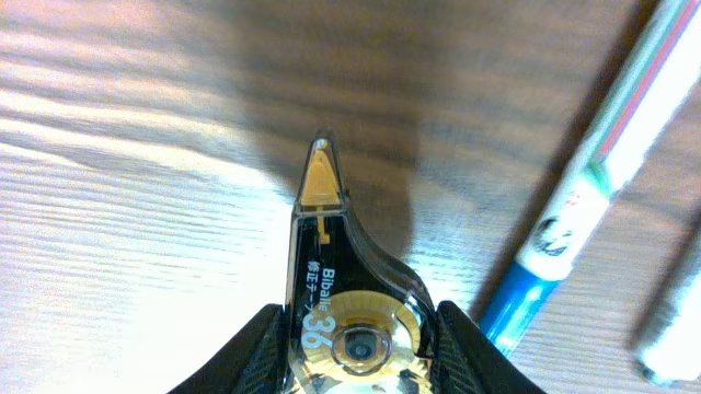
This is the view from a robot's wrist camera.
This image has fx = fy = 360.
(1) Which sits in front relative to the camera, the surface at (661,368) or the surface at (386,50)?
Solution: surface at (386,50)
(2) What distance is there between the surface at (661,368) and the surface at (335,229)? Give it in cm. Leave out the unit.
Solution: 14.4
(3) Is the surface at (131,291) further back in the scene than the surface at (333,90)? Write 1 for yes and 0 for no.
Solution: 1
